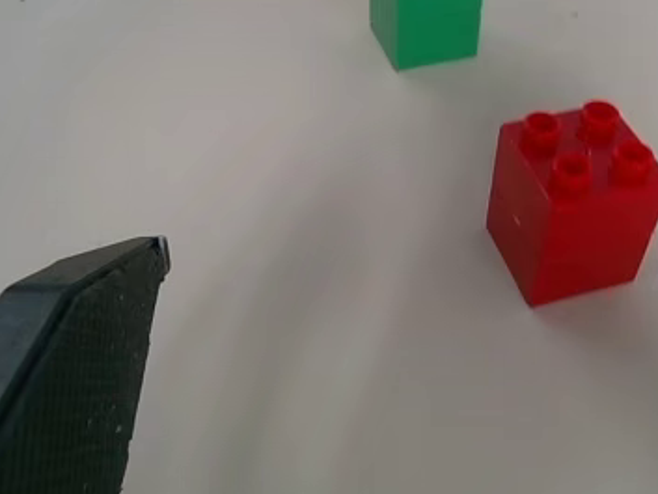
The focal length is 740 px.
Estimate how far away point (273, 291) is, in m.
0.193
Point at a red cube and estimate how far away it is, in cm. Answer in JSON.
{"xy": [578, 191], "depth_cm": 16.8}
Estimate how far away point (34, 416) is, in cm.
6.3
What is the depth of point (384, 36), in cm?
26.8
